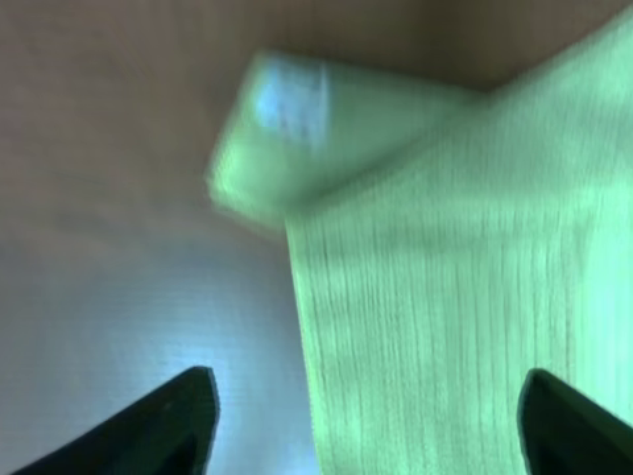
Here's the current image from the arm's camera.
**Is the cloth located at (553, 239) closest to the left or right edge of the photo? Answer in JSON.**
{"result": "right"}

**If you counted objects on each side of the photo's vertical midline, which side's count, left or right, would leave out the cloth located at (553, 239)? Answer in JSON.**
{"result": "left"}

